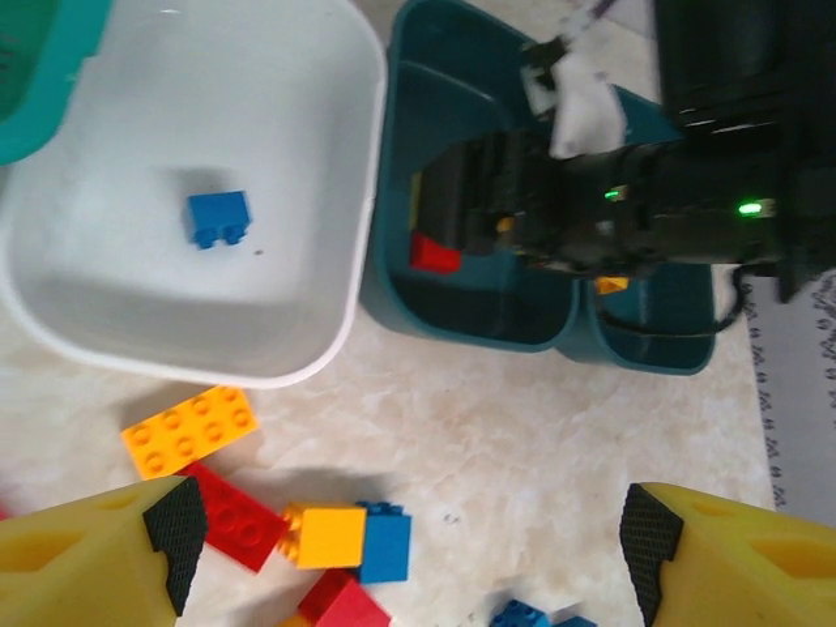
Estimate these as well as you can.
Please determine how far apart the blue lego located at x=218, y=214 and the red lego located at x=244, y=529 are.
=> 6.9 inches
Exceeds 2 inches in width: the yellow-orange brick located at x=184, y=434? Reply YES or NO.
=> NO
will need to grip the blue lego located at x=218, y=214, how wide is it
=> 1.2 inches
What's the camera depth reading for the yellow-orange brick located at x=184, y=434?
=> 10.8 inches
